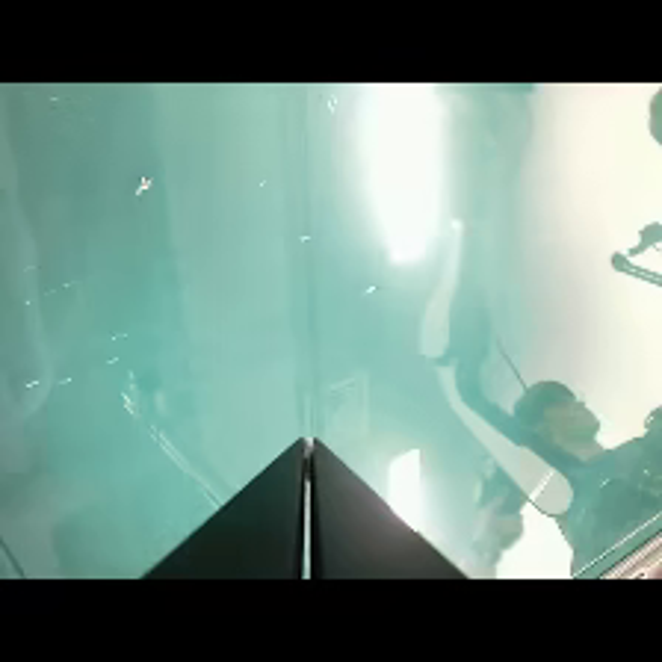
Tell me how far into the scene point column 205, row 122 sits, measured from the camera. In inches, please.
~11.5 in.
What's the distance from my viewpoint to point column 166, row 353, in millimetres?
~322 mm.
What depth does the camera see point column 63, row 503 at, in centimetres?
~32.1 cm.
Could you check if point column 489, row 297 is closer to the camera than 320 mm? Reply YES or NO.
NO.
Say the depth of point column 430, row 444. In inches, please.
~17.6 in.
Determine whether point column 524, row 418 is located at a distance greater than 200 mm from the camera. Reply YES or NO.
YES.
